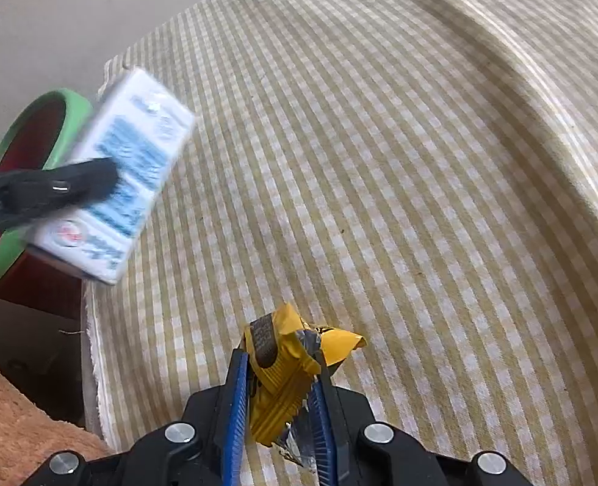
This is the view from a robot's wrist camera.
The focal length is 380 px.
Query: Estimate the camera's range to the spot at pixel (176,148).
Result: Its depth is about 19.7 centimeters.
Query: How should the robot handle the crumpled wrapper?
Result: Grip it lightly but securely so it doesn't slip or tear
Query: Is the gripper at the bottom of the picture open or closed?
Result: Partly closed, around an object
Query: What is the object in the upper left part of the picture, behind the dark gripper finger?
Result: It is a small white box with blue printing on it.
